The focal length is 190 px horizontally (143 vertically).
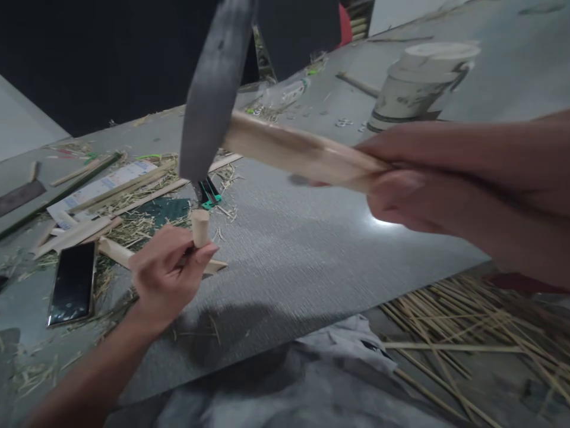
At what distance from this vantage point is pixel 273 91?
542 millimetres

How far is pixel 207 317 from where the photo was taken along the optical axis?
245 mm

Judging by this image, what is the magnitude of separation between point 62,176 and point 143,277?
60.0 centimetres

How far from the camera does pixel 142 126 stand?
20.68 inches

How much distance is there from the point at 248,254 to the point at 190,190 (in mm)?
224

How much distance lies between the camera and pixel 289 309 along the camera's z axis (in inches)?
10.42

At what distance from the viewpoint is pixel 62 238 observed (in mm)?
277

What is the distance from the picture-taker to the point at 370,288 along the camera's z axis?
29.5 cm

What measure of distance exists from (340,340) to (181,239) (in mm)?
376

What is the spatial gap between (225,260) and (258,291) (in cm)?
7.9

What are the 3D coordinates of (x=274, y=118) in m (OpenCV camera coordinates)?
(-0.033, -0.356, 0.541)

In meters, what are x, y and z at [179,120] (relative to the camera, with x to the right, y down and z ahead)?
(-0.339, -0.404, 0.539)

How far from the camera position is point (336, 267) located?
1.008 feet

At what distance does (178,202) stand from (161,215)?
5.1cm

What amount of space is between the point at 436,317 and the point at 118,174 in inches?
57.07

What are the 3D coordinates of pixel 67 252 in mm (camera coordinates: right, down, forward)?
(-406, 99, 258)

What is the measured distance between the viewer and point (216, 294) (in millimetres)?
264

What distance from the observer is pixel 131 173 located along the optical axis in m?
0.386
